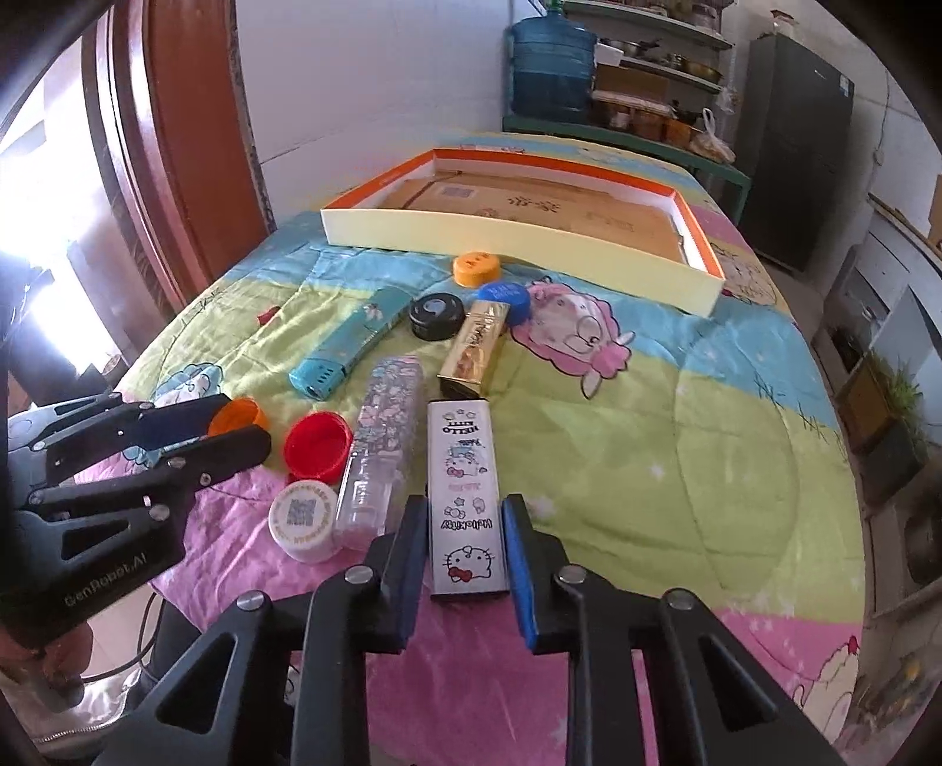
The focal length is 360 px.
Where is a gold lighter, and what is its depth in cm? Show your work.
Location: (469, 365)
Endpoints: (454, 341), (495, 357)
Size in pixels = √((495 - 454)² + (357 - 341)²) = 44 px
Actual size ≈ 2.0 cm
Distance = focal length × actual size / size in pixels = 360 × 2.0 / 44 = 16.4 cm
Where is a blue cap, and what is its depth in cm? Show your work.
Location: (501, 291)
Endpoints: (489, 282), (529, 317)
Size in pixels = √((529 - 489)² + (317 - 282)²) = 53 px
Actual size ≈ 2.9 cm
Distance = focal length × actual size / size in pixels = 360 × 2.9 / 53 = 19.7 cm
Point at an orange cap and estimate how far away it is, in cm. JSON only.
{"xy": [472, 270], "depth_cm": 20.9}
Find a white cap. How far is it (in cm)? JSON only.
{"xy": [302, 511], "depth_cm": 11.5}
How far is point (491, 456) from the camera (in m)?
0.13
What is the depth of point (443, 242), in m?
0.23
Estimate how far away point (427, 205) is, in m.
0.29
